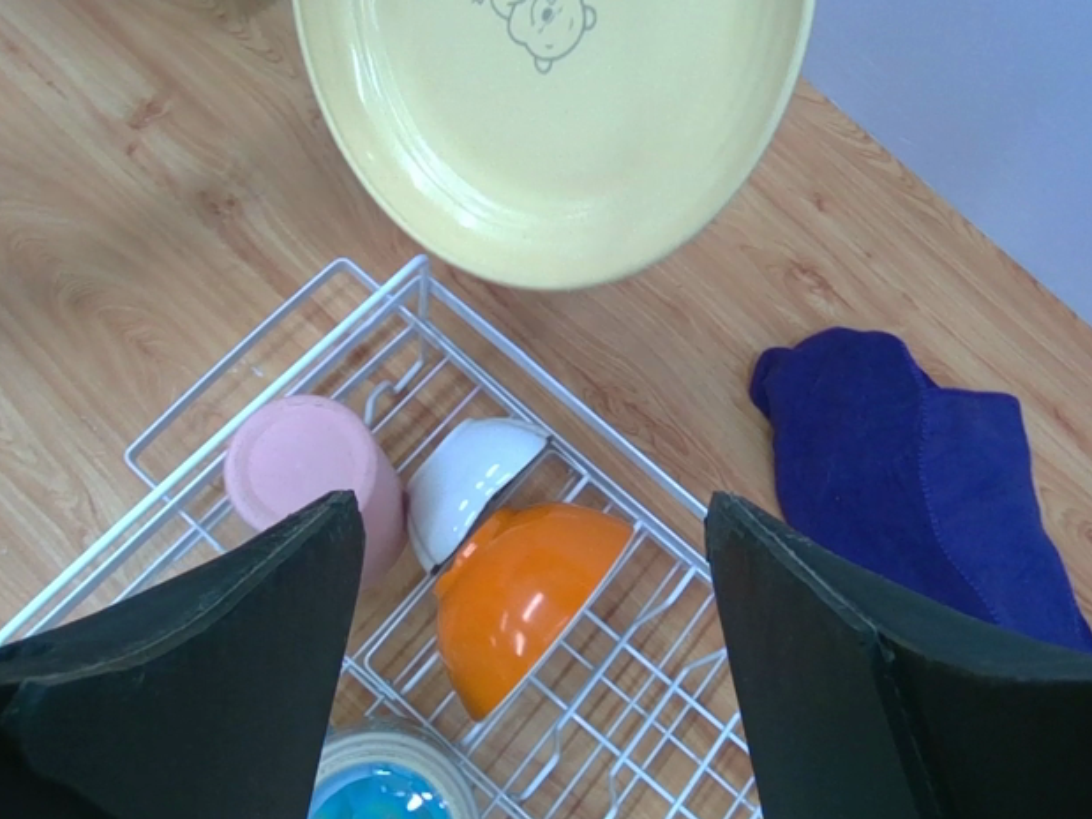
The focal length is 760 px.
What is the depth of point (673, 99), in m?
0.27
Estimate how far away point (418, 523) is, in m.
0.38
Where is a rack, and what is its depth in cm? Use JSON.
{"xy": [604, 759], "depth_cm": 44.7}
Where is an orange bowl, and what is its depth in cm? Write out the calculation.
Location: (530, 569)
Opposite edges: (447, 669), (580, 507)
Size in the image = √((580 - 447)² + (669 - 507)²) = 210 px
Real size ≈ 9.4 cm
Distance = focal length × real size / size in the image = 760 × 9.4 / 210 = 34.0 cm
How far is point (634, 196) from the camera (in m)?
0.29
